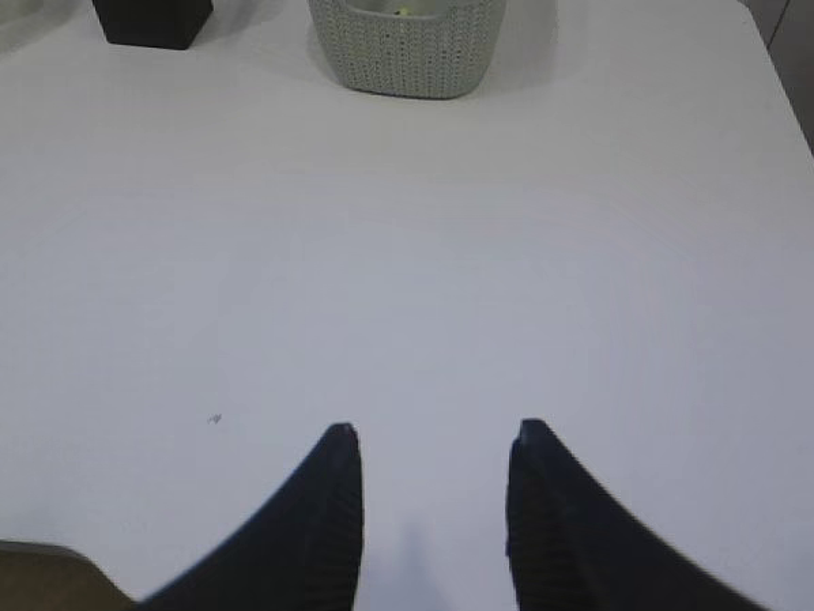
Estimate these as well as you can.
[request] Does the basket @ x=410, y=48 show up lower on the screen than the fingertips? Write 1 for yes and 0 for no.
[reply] 0.
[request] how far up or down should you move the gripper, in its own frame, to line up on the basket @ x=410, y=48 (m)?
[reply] Up by 0.037 m.
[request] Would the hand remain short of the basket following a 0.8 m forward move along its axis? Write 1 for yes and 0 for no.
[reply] 0
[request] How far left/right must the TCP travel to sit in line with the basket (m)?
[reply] Left by 0.007 m.
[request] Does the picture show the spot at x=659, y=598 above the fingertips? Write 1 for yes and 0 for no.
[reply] 0.
